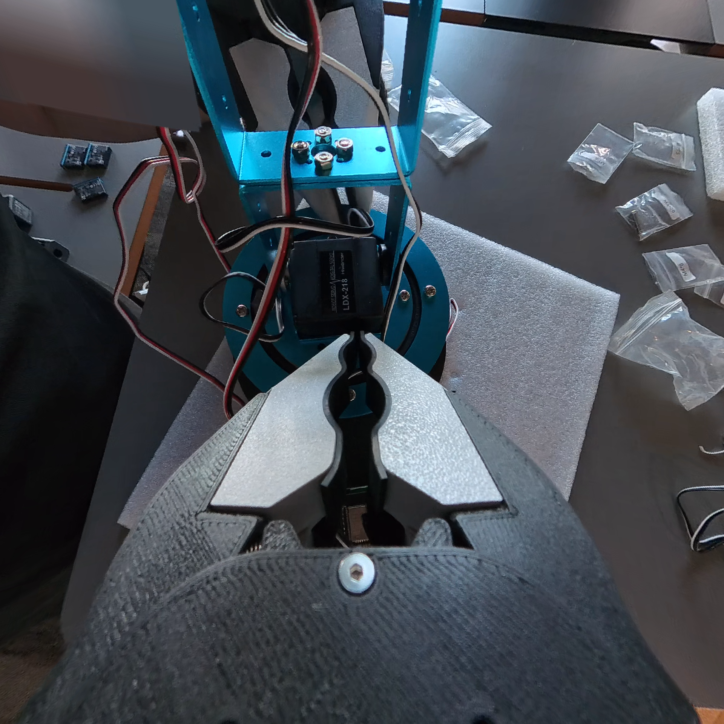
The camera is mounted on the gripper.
spatial distance the spot at [701, 152] to the spot at [420, 379] (centimetres): 42.3
front-most of the spot at [701, 152], the spot at [420, 379]: spot at [420, 379]
the spot at [639, 459] depth (centimetres): 23.1
